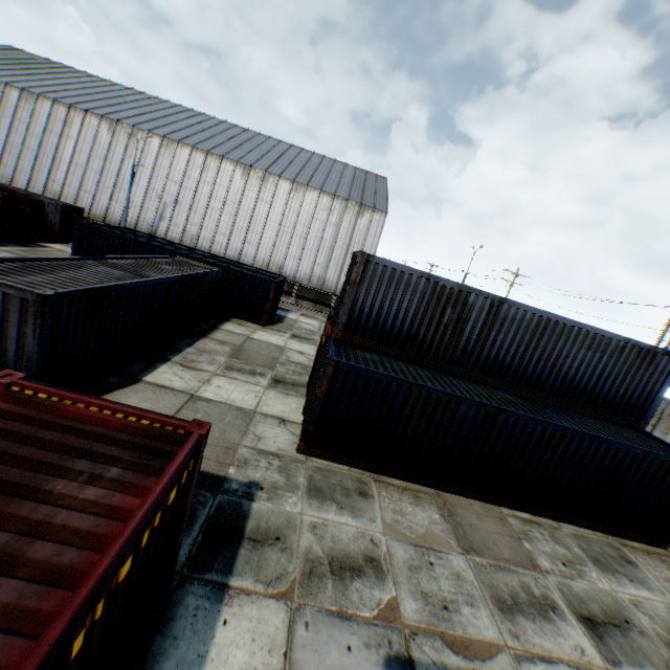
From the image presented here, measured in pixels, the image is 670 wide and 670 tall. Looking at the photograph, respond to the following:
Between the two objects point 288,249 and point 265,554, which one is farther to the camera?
point 288,249

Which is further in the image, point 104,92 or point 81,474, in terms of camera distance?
point 104,92

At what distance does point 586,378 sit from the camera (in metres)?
12.1

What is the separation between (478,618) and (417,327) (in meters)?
7.63

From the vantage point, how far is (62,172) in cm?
3169

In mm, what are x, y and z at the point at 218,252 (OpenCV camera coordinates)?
(-11531, -8118, 33094)

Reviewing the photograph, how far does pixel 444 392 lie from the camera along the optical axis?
9305mm

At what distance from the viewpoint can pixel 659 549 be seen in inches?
419

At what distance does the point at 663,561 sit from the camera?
396 inches

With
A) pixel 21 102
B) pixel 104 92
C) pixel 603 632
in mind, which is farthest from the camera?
pixel 104 92

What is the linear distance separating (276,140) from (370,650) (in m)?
48.2

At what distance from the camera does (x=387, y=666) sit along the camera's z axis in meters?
5.11

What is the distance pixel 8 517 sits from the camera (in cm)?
265

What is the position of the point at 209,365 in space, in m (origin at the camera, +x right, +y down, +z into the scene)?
(-5.02, 1.24, 13.45)

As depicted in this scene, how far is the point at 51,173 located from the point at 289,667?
42437 millimetres

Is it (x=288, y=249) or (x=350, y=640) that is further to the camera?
(x=288, y=249)

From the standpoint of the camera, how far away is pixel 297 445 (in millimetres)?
9703

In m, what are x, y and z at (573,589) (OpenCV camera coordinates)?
(5.56, 5.95, 7.82)

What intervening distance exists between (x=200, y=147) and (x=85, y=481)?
1484 inches

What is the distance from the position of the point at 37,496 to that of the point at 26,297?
6.16 m

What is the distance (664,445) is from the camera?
1147cm

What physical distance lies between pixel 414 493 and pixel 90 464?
27.4 feet

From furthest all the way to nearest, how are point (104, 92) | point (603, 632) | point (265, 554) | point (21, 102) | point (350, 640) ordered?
1. point (104, 92)
2. point (21, 102)
3. point (603, 632)
4. point (265, 554)
5. point (350, 640)
